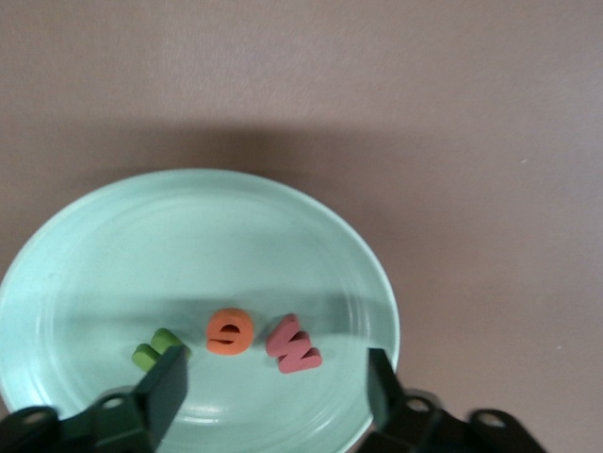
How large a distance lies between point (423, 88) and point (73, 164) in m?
0.175

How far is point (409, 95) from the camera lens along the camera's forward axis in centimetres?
18.1

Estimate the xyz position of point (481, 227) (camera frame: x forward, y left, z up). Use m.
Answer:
(0.207, -0.102, 0.000)

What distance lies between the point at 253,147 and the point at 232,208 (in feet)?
0.104

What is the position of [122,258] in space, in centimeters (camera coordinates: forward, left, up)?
(18.5, 9.2, -1.5)

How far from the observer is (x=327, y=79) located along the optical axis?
0.573ft

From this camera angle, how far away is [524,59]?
0.182 metres

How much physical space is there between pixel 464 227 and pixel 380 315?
69 mm

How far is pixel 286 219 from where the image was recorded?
0.184 m

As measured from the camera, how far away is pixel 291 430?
0.222 meters

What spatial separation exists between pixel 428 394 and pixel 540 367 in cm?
7.9

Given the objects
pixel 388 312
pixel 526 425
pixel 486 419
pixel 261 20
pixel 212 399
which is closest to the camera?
pixel 486 419

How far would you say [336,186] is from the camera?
191 millimetres

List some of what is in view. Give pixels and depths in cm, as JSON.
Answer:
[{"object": "green plate", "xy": [114, 256], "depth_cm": 18.3}]

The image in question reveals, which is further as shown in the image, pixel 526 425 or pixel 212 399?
pixel 526 425

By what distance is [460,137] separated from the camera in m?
0.190

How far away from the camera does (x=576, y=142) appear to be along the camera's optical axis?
0.198 meters

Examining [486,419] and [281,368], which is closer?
[486,419]
